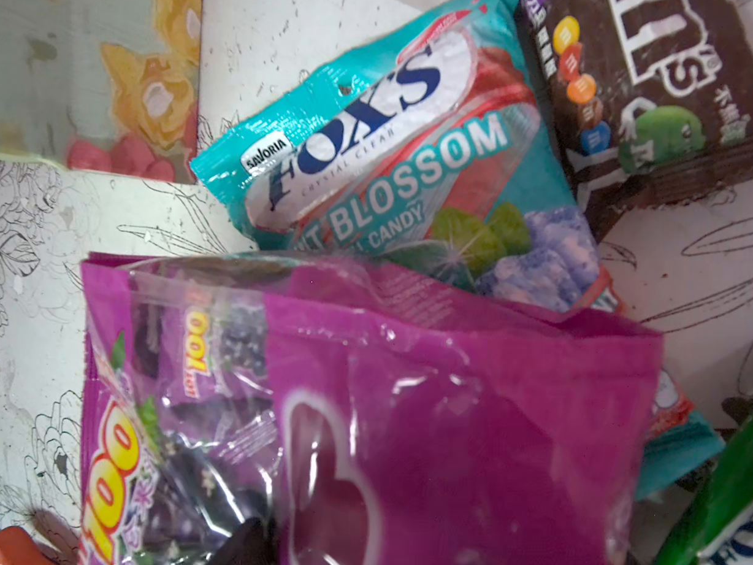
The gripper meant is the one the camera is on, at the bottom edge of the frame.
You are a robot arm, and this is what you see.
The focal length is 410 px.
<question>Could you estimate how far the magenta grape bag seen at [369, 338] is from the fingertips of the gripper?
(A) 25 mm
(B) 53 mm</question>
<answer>B</answer>
